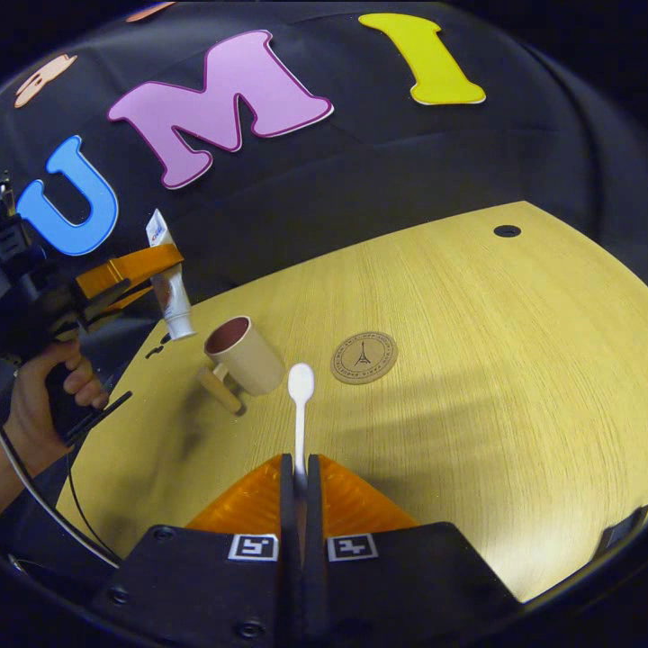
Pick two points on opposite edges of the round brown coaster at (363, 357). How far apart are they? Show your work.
Real size ≈ 9.2 cm
Opposite edges: (331, 369), (397, 347)
Size in pixels = sqrt((397 - 331)^2 + (369 - 347)^2) = 70 px
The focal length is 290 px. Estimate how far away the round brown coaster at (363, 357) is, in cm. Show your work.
Depth = focal length * real size / size in pixels = 290 * 9.2 / 70 = 38.1 cm
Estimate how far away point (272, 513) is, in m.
0.086
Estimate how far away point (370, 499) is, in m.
0.091
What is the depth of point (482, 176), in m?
0.404
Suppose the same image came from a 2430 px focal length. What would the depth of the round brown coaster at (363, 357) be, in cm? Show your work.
Depth = focal length * real size / size in pixels = 2430 * 9.2 / 70 = 319.4 cm
